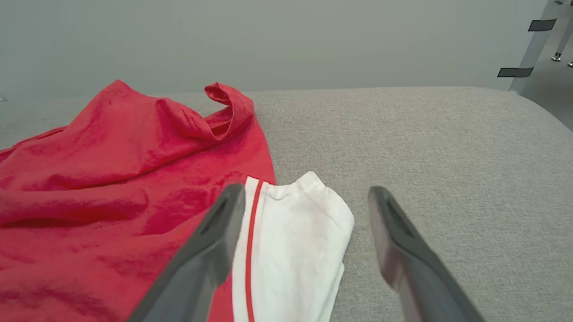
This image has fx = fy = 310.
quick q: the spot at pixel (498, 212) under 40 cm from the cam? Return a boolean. true
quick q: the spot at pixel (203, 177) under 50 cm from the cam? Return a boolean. true
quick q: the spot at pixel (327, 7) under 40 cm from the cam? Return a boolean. false
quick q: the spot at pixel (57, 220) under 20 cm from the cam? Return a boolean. false
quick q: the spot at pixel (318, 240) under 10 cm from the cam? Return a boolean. false
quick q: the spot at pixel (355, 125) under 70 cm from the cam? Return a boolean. true
